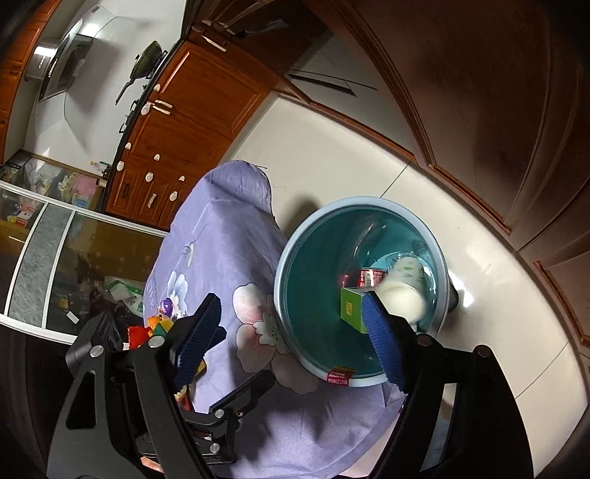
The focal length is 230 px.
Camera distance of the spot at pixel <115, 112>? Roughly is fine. 101 centimetres
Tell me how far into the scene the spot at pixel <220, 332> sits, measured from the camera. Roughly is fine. 23 centimetres
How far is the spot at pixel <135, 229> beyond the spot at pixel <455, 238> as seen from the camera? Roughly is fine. 84 centimetres
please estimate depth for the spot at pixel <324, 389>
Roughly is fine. 23 centimetres
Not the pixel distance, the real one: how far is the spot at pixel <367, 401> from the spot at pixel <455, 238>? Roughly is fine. 50 centimetres
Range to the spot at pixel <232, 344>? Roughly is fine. 28 centimetres
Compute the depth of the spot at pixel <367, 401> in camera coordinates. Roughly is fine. 22 centimetres
